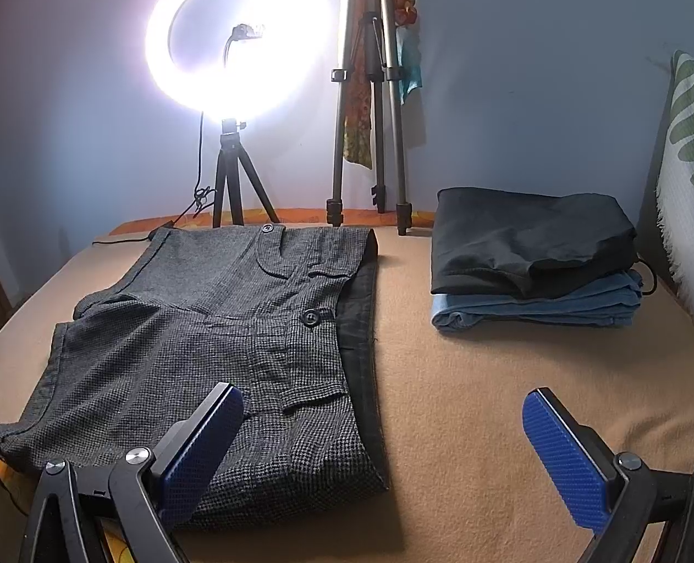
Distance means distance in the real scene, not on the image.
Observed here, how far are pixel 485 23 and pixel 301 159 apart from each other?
16.10 inches

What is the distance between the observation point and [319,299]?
1.203ft

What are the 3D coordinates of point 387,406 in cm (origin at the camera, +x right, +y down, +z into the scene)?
(3.2, 10.3, 26.7)

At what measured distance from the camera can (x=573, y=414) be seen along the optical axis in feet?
0.75

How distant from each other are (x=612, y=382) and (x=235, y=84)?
632 mm

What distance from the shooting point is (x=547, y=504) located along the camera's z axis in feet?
0.56

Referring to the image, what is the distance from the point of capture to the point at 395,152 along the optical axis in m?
0.47

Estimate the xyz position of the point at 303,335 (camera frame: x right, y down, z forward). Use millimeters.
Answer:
(-41, 50, 312)

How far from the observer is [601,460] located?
0.06 m

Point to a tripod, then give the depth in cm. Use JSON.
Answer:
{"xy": [229, 146], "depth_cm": 48.5}

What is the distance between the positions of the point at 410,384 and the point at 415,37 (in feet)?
1.51

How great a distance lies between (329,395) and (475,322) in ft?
0.56

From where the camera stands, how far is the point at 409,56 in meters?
0.40

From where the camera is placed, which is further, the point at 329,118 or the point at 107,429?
the point at 329,118

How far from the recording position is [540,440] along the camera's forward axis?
85 mm

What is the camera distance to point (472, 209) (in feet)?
1.40

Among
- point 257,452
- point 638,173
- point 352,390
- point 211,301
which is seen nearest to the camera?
point 257,452

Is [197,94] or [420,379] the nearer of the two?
[420,379]

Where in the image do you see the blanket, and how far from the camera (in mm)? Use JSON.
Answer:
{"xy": [487, 401], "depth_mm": 258}
